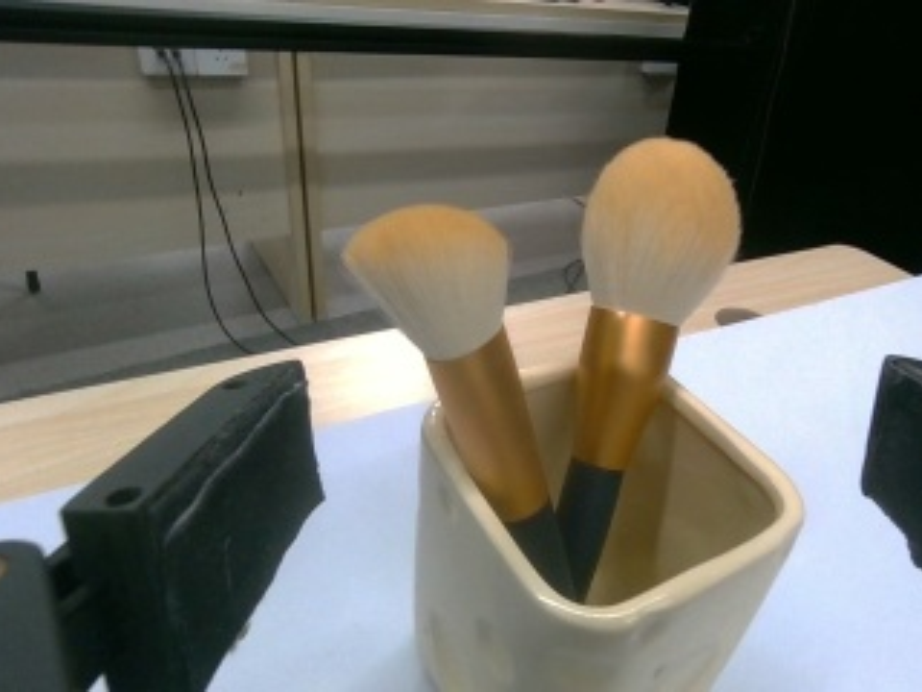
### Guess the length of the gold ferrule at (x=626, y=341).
approx. 4.4 centimeters

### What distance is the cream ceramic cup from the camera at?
approx. 18.9 centimeters

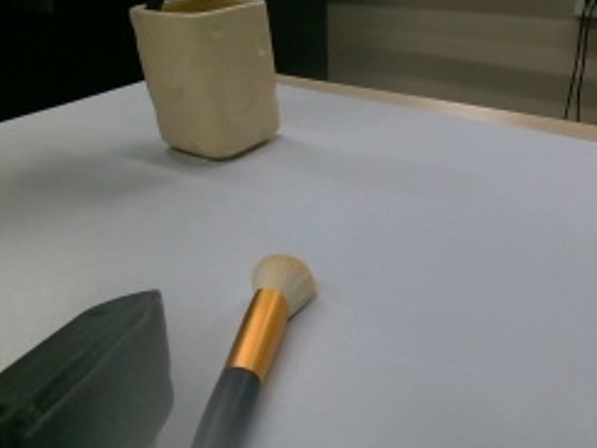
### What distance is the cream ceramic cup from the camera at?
approx. 36.6 centimeters

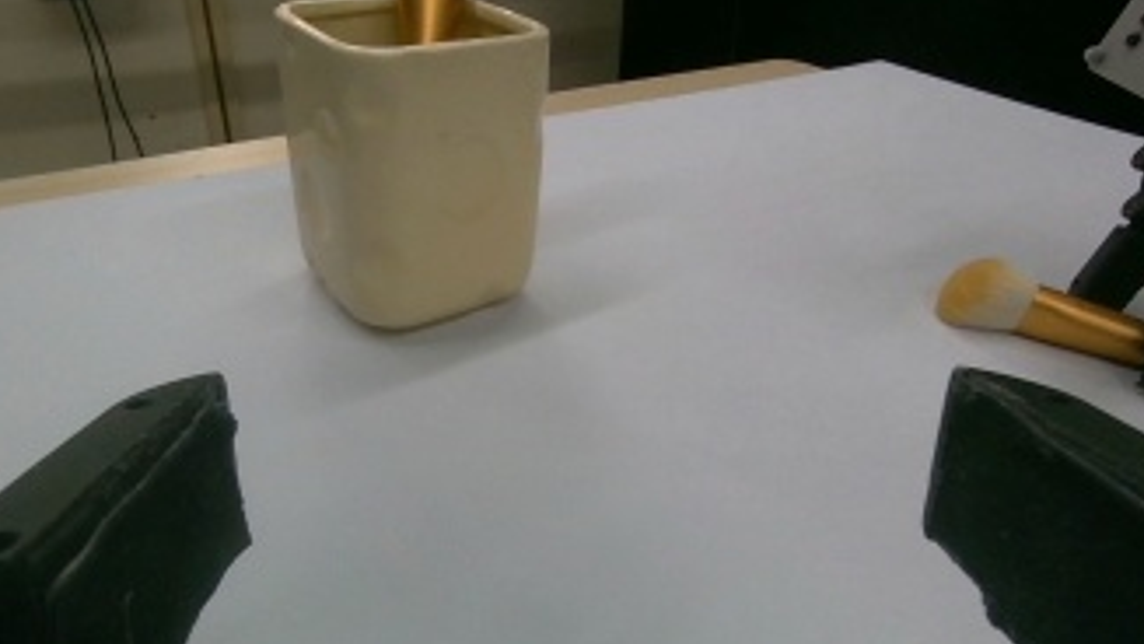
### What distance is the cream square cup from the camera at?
approx. 24.5 centimeters

